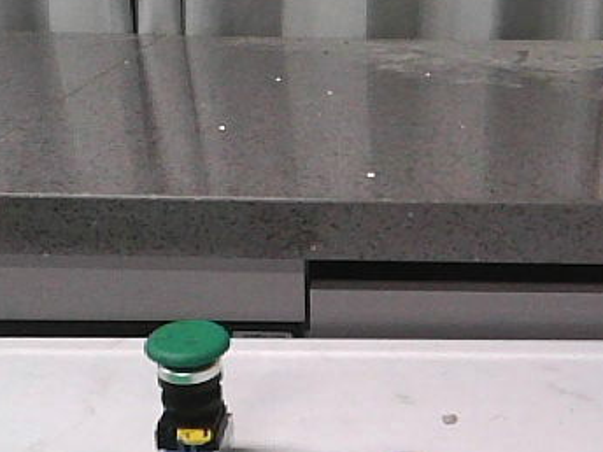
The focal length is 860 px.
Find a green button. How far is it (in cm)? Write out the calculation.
Pixel: (184, 346)
Edge pixels: (146, 345), (228, 345)
Span in the image = 228 − 146 = 82 px
Physical span ≈ 3.7 cm
Distance from the camera = focal length × physical span / span in the image = 860 × 3.7 / 82 = 38.8 cm
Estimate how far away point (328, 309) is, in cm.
56.4
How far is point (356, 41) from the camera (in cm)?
106.4
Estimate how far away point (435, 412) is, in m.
0.49
